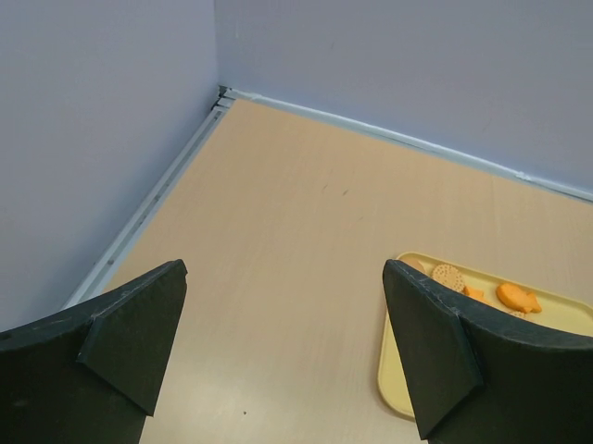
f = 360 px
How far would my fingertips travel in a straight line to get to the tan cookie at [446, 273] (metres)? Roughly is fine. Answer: 0.42 m.
